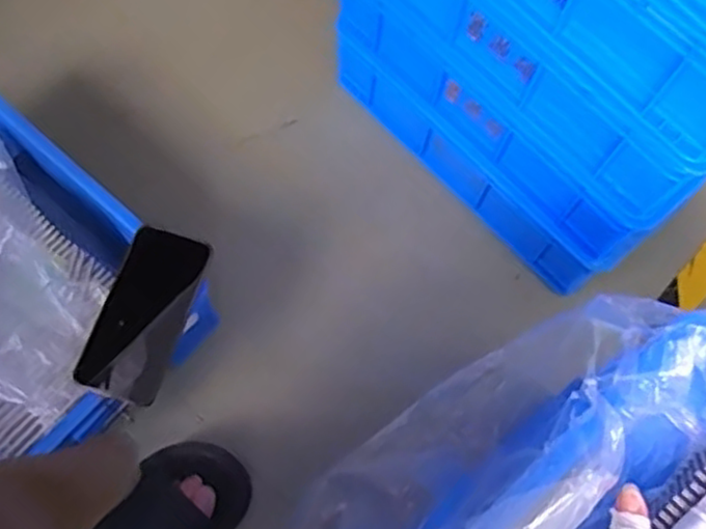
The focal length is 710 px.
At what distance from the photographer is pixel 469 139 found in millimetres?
764

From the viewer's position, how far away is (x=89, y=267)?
70.7cm

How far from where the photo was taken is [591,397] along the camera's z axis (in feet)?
1.512

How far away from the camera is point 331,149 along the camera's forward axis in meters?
0.865

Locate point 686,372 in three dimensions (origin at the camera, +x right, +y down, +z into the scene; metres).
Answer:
(0.221, 0.072, 0.471)

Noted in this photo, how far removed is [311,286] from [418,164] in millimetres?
208

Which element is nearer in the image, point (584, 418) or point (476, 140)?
point (584, 418)

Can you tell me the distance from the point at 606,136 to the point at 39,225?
1.776 feet

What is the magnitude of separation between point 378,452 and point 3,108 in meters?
0.531

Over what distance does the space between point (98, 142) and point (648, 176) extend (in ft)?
1.860

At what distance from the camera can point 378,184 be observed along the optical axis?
85.6 centimetres

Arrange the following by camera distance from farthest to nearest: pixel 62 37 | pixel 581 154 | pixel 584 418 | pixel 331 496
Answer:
pixel 62 37
pixel 581 154
pixel 331 496
pixel 584 418

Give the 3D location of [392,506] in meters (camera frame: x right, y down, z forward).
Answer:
(0.028, 0.168, 0.491)

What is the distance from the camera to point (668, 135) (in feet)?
1.743

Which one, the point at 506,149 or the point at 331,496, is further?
the point at 506,149

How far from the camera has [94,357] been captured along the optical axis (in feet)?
2.100

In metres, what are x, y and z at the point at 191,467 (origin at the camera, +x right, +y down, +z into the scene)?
(-0.154, 0.194, 0.678)

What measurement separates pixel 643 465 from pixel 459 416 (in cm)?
14.9

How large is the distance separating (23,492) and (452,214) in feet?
1.965

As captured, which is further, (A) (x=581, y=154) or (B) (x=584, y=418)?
(A) (x=581, y=154)

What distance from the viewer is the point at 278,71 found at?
0.944 meters

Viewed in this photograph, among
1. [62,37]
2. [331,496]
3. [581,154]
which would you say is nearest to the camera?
[331,496]

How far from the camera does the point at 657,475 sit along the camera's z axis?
55.6 cm
